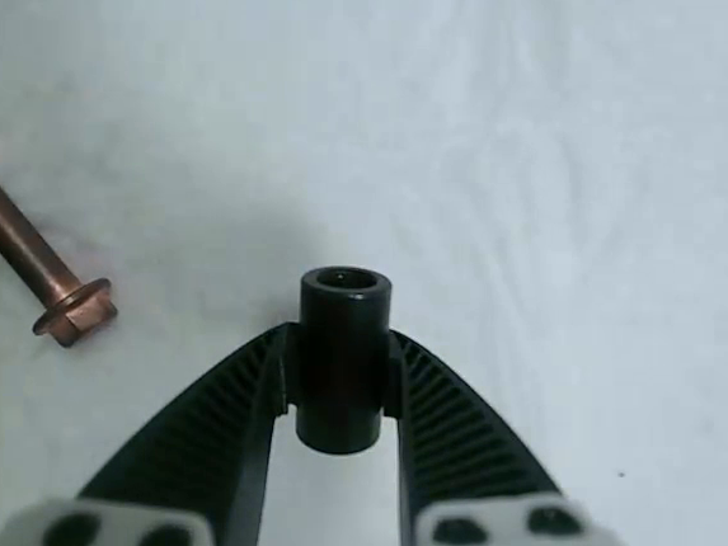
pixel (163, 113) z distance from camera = 140 millimeters
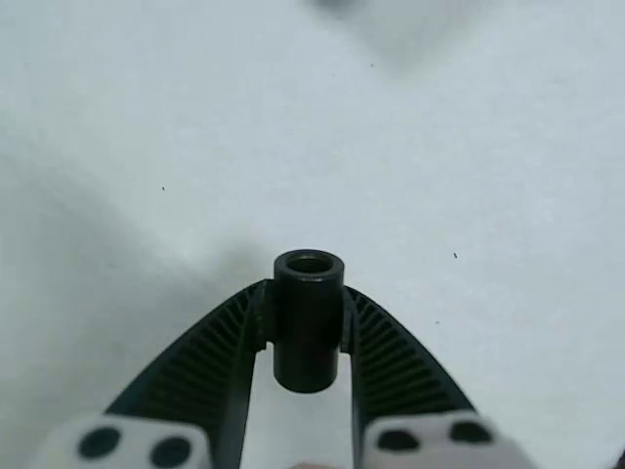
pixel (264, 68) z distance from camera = 158 millimeters
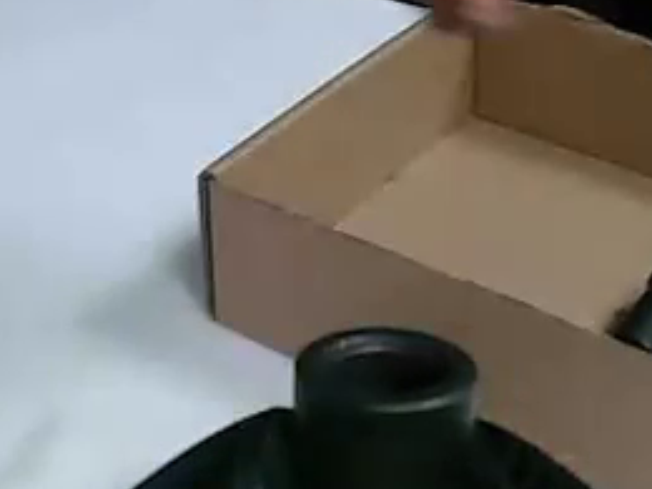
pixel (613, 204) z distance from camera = 385 millimeters
